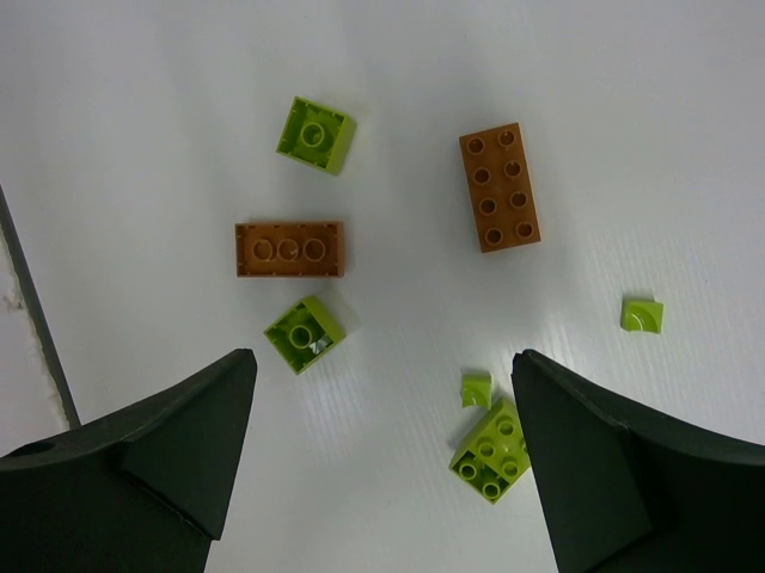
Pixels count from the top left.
the orange-brown lego at <493, 152> ahead of fingertips along the gripper's pointing direction: 13.5 centimetres
the orange-brown lego at <493, 152> lateral displacement relative to the gripper: right 5.7 centimetres
